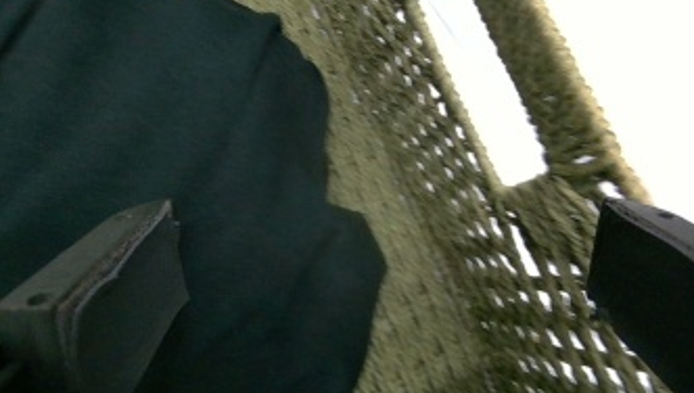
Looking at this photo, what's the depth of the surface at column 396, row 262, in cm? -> Around 20.9 centimetres.
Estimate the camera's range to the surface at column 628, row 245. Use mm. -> 84 millimetres from the camera.
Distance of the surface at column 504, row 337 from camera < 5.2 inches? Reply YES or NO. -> NO
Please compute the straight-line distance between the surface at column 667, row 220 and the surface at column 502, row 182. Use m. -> Roughly 0.079 metres.
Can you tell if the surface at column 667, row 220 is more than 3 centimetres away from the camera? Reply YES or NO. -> YES
